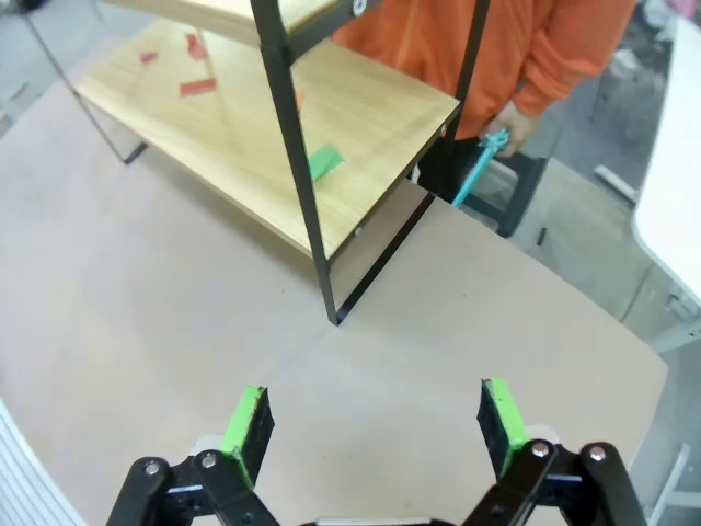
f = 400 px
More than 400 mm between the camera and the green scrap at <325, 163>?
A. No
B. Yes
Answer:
A.
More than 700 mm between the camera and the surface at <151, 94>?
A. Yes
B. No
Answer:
B.
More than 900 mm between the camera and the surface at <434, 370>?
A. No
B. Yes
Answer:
A.
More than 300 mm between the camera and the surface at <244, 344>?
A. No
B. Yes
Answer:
B.
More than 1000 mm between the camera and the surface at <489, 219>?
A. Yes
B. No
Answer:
A.
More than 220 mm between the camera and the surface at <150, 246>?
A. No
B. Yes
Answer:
B.
